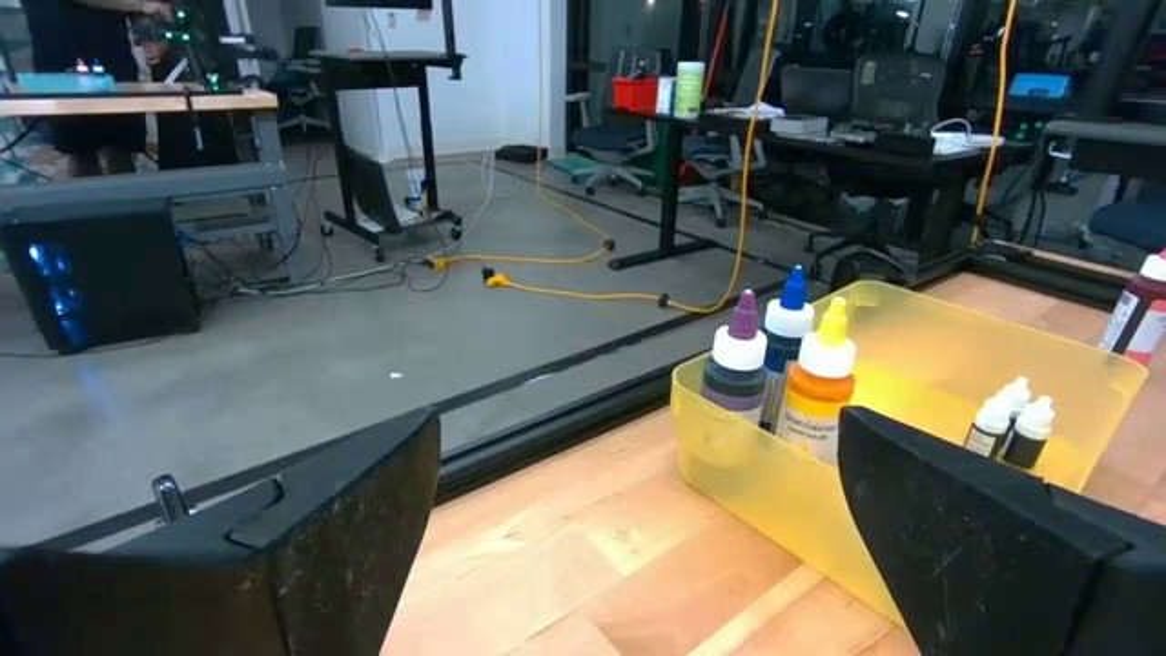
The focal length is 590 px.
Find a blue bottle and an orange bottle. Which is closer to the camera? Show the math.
Blue bottle: pixel (791, 312), depth: about 34.4 cm
Orange bottle: pixel (820, 383), depth: about 30.2 cm
Compare the depths: 30.2 < 34.4
Answer: orange bottle
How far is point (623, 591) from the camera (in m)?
0.284
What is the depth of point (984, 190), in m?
1.873
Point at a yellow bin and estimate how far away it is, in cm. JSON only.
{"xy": [940, 354], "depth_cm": 45.3}
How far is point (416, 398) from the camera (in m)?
1.895
